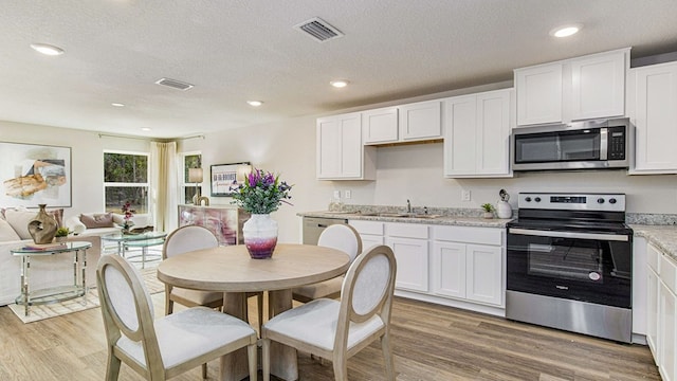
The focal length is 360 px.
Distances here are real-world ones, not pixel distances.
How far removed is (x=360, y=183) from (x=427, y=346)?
2.39m

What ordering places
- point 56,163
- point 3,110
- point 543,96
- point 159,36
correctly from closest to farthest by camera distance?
point 159,36 → point 543,96 → point 3,110 → point 56,163

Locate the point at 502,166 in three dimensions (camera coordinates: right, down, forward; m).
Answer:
(1.52, -0.22, 3.29)

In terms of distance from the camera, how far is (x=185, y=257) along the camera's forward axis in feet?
7.39

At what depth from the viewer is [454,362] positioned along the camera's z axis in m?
2.42

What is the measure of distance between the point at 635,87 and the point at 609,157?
1.79ft

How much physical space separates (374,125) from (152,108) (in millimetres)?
2984

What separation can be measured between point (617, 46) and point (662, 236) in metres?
1.46

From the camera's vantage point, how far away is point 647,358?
2.44 meters

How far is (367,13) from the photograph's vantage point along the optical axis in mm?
2182

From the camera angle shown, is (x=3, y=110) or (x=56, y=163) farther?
(x=56, y=163)

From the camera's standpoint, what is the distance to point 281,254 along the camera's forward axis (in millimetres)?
2385

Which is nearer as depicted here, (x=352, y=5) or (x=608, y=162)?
(x=352, y=5)

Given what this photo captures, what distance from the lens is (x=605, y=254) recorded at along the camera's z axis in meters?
2.66

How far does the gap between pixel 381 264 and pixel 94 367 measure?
210cm

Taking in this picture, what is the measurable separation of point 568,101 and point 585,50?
392 millimetres

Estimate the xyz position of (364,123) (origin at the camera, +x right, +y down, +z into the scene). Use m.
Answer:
(0.31, -0.79, 4.19)

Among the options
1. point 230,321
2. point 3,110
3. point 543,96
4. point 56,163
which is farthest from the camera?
point 56,163

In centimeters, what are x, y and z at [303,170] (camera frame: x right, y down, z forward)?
(-53, -29, 529)

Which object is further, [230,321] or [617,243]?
[617,243]

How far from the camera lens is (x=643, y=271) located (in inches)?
101

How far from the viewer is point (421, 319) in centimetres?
321

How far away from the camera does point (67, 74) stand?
328cm
